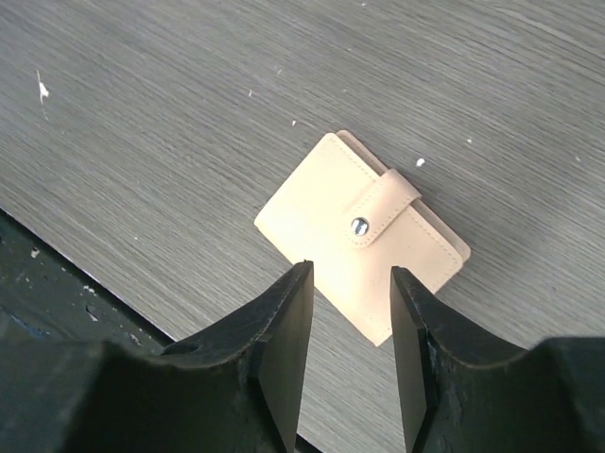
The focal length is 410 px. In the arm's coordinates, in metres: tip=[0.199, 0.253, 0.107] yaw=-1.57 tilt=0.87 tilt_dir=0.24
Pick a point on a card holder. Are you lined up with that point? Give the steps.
Card holder: pixel (346, 219)
Spot straight below the gripper: (388, 252)
Error right in the picture ≈ -0.023 m
Error up in the picture ≈ 0.017 m
Picture right, in the arm's axes = (cos(yaw), sin(yaw)) = (cos(-1.57), sin(-1.57)) = (0.001, -1.000)
Picture up, in the arm's axes = (-sin(yaw), cos(yaw)) = (1.000, 0.001)
Move = error right × picture right + error up × picture up = -0.023 × (0.001, -1.000) + 0.017 × (1.000, 0.001) = (0.017, 0.023) m
Goal = tip + move = (0.199, 0.253) + (0.017, 0.023) = (0.216, 0.276) m
Length of the move = √(0.017² + 0.023²) = 0.029 m
Lined up (within 0.02 m)? 0.029 ≥ 0.02, so no
